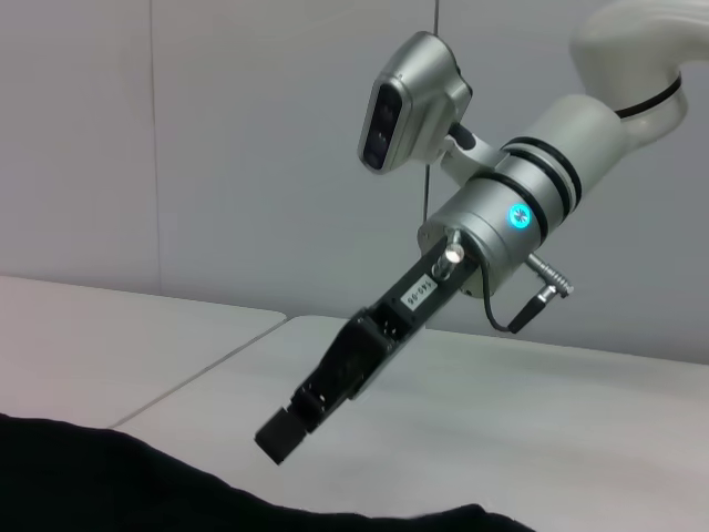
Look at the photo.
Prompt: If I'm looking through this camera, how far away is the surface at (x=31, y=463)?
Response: Approximately 47.6 cm.

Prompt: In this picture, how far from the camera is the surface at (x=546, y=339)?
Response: Approximately 81.5 cm.

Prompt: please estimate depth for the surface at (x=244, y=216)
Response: Approximately 89.2 cm.

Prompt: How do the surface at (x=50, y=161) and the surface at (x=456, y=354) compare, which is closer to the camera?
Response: The surface at (x=456, y=354).

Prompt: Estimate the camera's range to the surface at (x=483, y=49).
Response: Approximately 77.0 cm.

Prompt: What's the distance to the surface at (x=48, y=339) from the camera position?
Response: Approximately 73.3 cm.

